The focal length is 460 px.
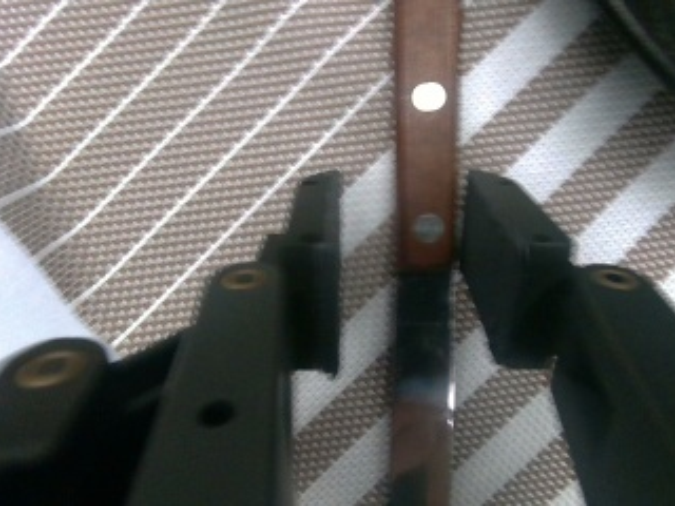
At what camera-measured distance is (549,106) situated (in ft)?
0.335

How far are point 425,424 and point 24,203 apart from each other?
10.0 cm

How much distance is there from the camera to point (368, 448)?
0.362 feet

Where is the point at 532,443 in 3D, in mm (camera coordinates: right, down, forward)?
(48, 47, 108)

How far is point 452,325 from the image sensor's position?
0.095 meters

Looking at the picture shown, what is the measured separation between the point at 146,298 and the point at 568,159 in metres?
0.104

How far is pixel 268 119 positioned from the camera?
0.106m

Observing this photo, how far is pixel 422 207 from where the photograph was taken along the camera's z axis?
0.093 metres

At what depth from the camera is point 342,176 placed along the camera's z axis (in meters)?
0.106

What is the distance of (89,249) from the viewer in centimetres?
11.0

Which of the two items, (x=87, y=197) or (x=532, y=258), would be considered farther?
(x=87, y=197)

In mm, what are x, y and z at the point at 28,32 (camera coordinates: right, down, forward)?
(-70, -50, 108)

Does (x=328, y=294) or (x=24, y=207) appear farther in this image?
(x=24, y=207)

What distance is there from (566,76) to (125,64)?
0.332ft

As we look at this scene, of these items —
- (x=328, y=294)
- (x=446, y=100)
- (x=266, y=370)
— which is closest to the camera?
(x=266, y=370)

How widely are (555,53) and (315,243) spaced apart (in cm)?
7.5

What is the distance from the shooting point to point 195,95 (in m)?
0.107

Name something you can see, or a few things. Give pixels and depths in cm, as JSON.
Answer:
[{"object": "brown riveted handle", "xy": [425, 135], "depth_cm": 9.7}]
